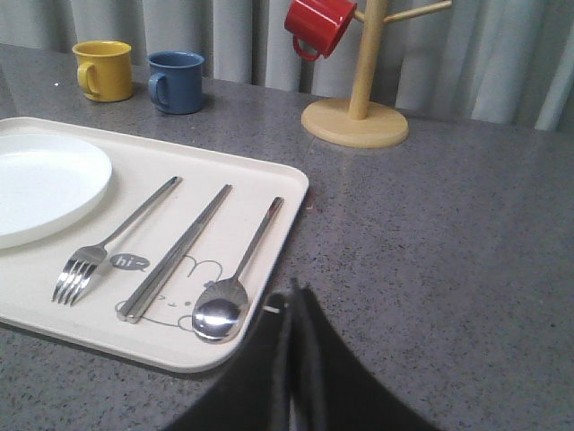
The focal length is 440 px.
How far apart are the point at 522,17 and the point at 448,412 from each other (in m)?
0.542

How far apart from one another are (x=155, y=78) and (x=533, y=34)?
511 mm

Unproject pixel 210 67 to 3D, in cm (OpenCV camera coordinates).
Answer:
(-12.9, -23.9, 77.1)

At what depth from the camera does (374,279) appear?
0.359m

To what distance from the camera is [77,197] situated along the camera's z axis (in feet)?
1.360

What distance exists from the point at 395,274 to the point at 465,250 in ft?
0.264

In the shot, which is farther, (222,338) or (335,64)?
(335,64)

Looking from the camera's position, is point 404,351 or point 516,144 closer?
point 404,351

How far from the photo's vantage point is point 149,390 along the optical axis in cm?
26.5

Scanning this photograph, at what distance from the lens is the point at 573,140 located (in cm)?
63.5

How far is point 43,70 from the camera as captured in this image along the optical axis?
717mm

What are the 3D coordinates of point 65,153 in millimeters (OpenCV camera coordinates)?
(-230, -55, 469)

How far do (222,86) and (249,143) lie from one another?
8.32 inches

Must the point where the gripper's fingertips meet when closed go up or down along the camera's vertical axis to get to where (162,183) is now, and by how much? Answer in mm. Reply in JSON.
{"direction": "up", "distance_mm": 54}

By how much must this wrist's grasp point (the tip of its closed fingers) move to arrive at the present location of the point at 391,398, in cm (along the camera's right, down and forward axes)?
(1.4, -0.2, -4.8)

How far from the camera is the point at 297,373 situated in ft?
0.297

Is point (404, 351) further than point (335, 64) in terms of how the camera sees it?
No

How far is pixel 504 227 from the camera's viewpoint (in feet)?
1.432

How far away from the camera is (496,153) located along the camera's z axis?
58.1 cm

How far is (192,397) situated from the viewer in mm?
264

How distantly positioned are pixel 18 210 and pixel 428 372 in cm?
36.1

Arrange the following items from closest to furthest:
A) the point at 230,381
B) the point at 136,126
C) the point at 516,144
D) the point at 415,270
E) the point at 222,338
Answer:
the point at 230,381, the point at 222,338, the point at 415,270, the point at 136,126, the point at 516,144

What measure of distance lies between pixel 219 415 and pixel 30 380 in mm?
257

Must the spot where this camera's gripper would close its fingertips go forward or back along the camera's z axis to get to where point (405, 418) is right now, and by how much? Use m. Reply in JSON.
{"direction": "back", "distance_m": 0.054}

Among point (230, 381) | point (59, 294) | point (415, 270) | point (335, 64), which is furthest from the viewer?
point (335, 64)

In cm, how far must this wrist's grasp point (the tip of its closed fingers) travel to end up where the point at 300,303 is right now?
1.5

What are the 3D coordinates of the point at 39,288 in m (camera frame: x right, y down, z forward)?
(-0.179, 0.061, 0.325)
